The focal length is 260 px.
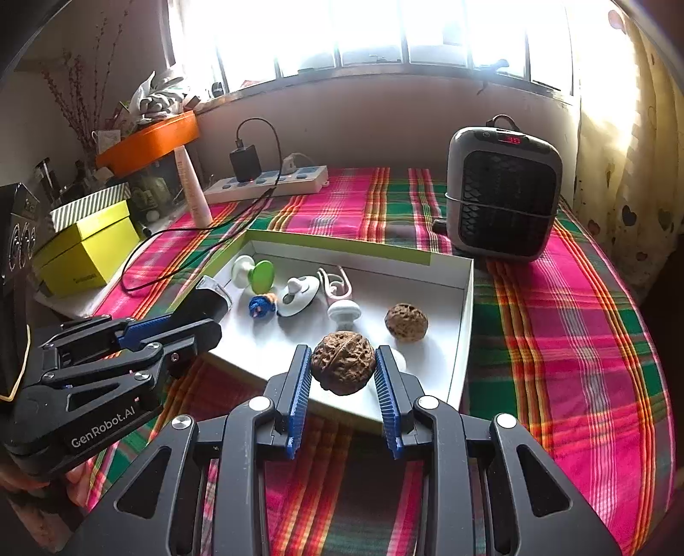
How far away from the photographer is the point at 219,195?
46.2 centimetres

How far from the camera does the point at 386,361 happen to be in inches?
4.10

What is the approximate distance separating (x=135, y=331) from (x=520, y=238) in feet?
1.058

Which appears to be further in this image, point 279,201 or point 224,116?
point 224,116

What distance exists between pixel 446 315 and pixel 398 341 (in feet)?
0.159

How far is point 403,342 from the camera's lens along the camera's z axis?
0.636ft

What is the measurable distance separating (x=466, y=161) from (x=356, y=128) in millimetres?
371

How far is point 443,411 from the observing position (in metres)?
0.073

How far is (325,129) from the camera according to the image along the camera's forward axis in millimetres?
497

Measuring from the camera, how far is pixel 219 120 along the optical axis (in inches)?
19.90

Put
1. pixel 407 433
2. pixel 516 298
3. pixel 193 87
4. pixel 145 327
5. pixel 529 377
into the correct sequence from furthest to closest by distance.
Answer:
pixel 193 87 → pixel 516 298 → pixel 529 377 → pixel 145 327 → pixel 407 433

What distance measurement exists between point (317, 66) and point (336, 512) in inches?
27.07

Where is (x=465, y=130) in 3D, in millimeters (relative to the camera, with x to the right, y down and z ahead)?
(116, -145, 191)

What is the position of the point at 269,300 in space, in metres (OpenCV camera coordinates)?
(-0.062, 0.012, 0.228)

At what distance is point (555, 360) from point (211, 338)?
0.254 metres

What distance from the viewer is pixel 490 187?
0.650ft

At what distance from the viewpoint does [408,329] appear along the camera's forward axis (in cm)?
17.8

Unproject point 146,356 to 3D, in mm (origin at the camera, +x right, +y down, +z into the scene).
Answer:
(-89, 32, 94)

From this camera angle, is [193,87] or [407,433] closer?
[407,433]

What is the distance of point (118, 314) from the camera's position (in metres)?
0.268

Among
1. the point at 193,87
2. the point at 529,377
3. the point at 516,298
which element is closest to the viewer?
the point at 529,377

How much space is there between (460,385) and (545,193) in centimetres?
18.9
